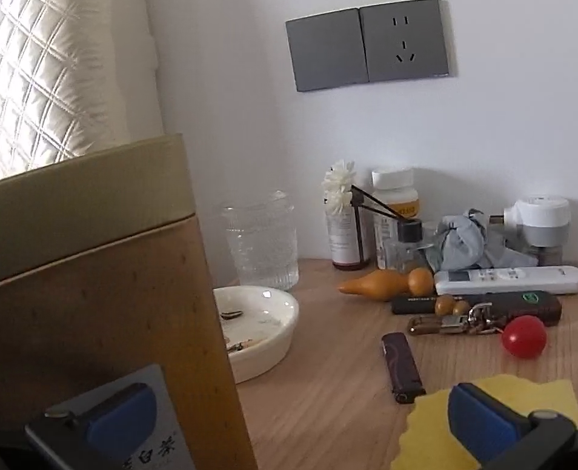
<question>How far is the point at (541, 294) from where the picture was taken?
A. 13.1 inches
B. 8.8 inches</question>
<answer>A</answer>
<question>What's the camera depth reading for the point at (492, 198)?
A. 16.8 inches
B. 8.9 inches</question>
<answer>A</answer>
<question>Depth of the point at (205, 122) from the viewer?
A. 13.8 inches
B. 48.0 inches
C. 20.9 inches
D. 31.6 inches</question>
<answer>C</answer>
<question>which is nearer, the point at (398, 415) or the point at (289, 238)
A. the point at (398, 415)
B. the point at (289, 238)</question>
<answer>A</answer>
<question>Tell me the distance from the viewpoint to the point at (480, 119).
A. 16.1 inches
B. 9.4 inches</question>
<answer>A</answer>
<question>distance camera the point at (477, 355)
A. 6.2 inches
B. 11.4 inches
C. 21.2 inches</question>
<answer>B</answer>
